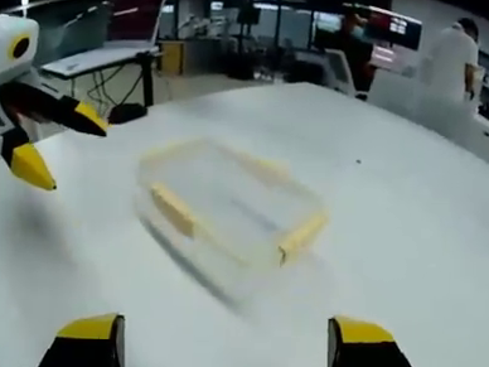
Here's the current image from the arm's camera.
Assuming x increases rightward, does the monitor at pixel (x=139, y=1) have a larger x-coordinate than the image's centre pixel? no
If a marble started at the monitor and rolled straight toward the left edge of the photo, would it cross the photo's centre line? no
